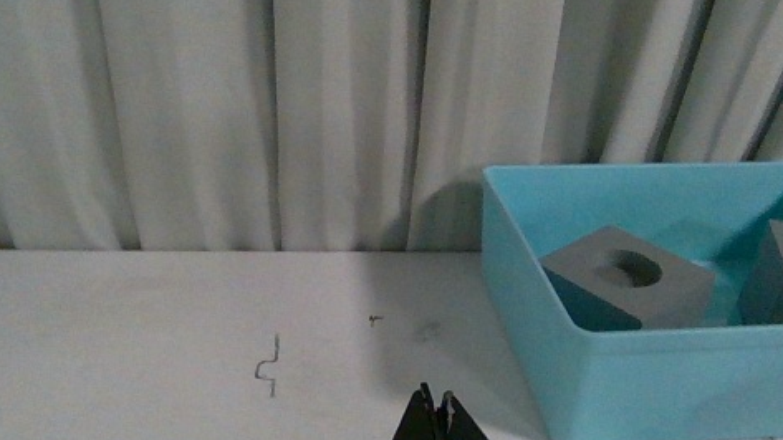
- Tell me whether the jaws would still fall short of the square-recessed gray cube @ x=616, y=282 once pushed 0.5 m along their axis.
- Nope
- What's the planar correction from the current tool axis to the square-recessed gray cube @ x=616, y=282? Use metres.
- Right 0.174 m; down 0.181 m
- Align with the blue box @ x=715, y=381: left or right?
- Right
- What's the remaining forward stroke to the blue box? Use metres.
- 0.234 m
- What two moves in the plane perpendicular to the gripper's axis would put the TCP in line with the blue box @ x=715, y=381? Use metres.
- Right 0.210 m; down 0.199 m
